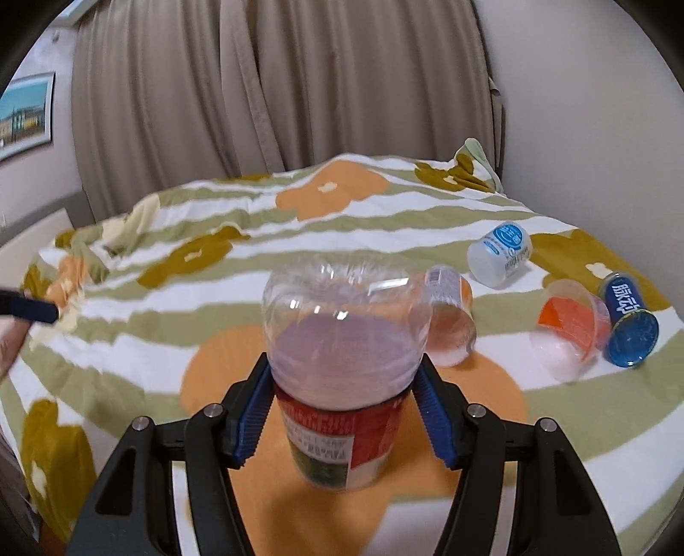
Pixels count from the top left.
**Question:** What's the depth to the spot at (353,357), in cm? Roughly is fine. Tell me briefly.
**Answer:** The z-distance from the camera to the spot at (353,357) is 8cm.

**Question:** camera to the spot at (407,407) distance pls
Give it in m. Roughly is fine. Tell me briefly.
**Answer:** Measured from the camera, the spot at (407,407) is 0.16m away.

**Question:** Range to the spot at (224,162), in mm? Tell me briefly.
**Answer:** The distance from the camera to the spot at (224,162) is 923mm.

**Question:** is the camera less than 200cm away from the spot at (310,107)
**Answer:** Yep.

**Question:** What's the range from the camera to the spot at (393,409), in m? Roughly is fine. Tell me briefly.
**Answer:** From the lens, the spot at (393,409) is about 0.09m away.

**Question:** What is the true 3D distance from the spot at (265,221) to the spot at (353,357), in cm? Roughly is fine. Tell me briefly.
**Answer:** distance from the spot at (265,221) to the spot at (353,357) is roughly 49cm

